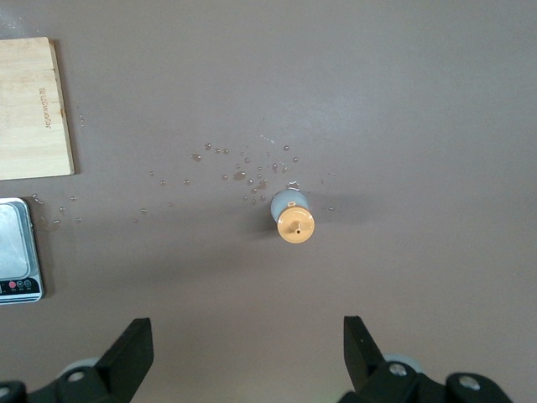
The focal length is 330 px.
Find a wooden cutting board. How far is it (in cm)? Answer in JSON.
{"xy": [34, 134], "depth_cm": 58.1}
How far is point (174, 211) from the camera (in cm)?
62.1
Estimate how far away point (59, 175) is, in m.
0.61
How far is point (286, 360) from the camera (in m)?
0.67
